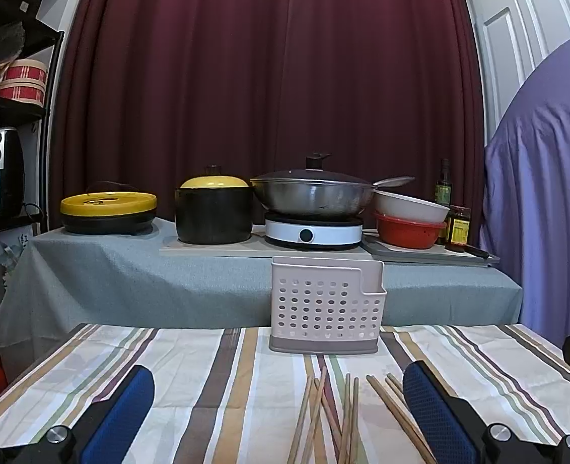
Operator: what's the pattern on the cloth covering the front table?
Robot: multicoloured stripes
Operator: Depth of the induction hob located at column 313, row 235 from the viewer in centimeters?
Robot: 69.3 centimeters
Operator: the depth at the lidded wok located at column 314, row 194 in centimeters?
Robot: 68.1 centimeters
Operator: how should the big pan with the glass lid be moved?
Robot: keep it level, lid steady
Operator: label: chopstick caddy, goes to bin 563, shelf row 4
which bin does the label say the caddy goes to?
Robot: the label says it goes to bin 563.
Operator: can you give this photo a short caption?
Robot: cookware lined up behind chopsticks
